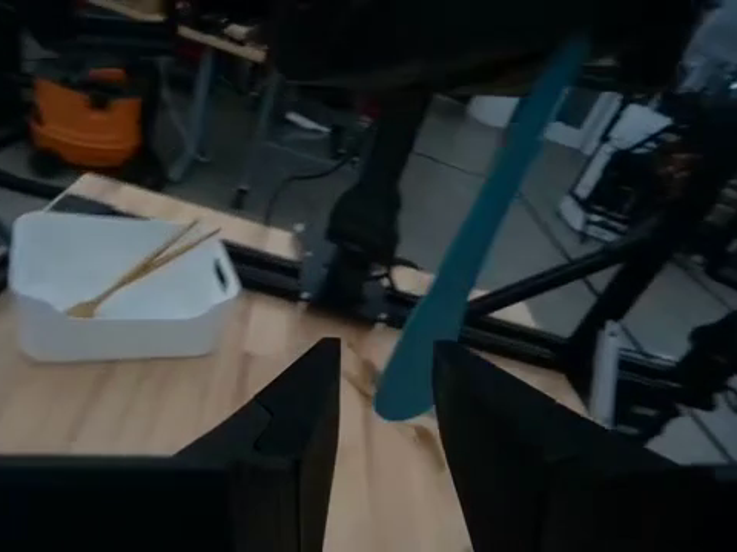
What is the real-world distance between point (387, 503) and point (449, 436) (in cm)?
39.3

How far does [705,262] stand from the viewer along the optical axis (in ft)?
13.200

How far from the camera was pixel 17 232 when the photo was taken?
0.445 metres

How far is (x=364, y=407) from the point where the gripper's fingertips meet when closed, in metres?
0.447

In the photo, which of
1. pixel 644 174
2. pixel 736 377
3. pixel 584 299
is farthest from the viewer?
pixel 644 174

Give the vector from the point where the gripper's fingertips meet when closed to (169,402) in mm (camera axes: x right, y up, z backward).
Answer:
(-189, -97, -339)

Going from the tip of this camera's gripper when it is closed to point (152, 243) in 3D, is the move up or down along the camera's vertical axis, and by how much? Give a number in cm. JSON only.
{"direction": "up", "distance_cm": 5.6}

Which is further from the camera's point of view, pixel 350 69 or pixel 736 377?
pixel 736 377

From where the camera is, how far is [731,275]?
3.965 meters

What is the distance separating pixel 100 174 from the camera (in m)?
2.298

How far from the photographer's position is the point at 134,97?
2.321 m

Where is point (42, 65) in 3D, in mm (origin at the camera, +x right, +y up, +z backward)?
(-1474, 954, -2176)

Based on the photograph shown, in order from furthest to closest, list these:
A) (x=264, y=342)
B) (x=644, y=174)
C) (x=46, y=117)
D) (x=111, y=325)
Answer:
(x=644, y=174)
(x=46, y=117)
(x=264, y=342)
(x=111, y=325)

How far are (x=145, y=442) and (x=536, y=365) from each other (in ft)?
1.809

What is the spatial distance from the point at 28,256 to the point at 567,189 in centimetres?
520.9

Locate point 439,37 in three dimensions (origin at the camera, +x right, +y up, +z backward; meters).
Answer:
(0.012, 0.042, -0.088)

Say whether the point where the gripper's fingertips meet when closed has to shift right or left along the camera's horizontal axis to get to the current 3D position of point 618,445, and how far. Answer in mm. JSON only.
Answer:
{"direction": "right", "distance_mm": 26}

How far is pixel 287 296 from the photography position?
25.58 inches

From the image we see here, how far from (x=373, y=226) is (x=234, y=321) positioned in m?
0.199

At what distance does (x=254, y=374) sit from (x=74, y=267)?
213 mm

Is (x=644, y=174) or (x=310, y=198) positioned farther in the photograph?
(x=644, y=174)

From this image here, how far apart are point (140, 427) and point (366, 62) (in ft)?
1.341

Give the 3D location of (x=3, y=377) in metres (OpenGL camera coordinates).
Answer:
(-0.309, -0.087, -0.405)

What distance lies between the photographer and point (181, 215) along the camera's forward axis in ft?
2.366

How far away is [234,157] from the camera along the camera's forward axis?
117.22 inches

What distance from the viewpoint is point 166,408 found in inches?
17.37

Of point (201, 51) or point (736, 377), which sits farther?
point (201, 51)
